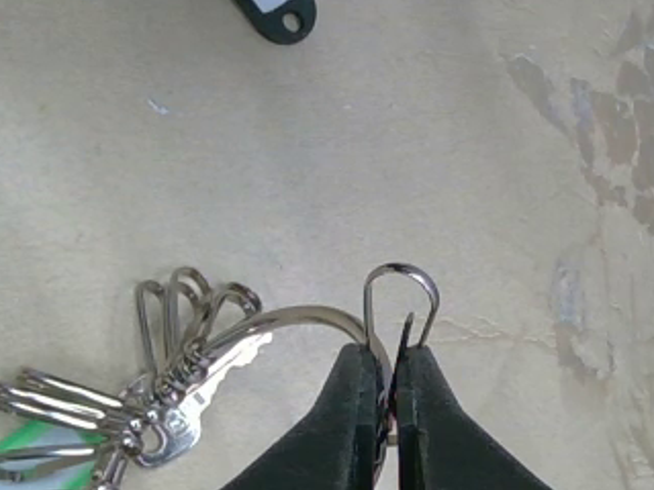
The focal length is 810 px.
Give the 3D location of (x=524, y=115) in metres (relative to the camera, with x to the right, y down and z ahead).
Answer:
(0.070, -0.046, 0.283)

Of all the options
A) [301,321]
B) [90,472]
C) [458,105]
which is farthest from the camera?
[458,105]

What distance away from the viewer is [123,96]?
0.229m

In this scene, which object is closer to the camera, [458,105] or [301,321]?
[301,321]

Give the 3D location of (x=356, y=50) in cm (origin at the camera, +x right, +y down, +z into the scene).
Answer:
(1.0, -6.2, 26.0)

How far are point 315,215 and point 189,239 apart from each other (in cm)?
4.0

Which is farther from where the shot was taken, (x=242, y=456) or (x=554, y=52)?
(x=554, y=52)

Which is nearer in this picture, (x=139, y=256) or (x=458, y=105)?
(x=139, y=256)

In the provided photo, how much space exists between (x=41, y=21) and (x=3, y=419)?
0.105 metres

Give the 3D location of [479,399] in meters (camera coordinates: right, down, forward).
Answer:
(0.051, 0.051, 0.263)

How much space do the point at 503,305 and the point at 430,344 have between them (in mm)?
32

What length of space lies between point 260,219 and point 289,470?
0.157 meters

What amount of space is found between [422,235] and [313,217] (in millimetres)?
38

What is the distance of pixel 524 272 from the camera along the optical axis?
27.6 cm

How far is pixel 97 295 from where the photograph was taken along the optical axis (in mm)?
220

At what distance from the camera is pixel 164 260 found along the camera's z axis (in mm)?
228

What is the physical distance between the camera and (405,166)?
0.859 ft

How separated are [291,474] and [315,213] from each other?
165mm

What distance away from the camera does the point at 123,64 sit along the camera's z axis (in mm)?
230

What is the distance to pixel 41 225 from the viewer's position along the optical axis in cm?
21.7

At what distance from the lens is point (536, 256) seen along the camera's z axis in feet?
0.913

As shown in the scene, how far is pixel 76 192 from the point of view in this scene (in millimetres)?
222

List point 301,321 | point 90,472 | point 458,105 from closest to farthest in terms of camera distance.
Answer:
point 90,472 → point 301,321 → point 458,105
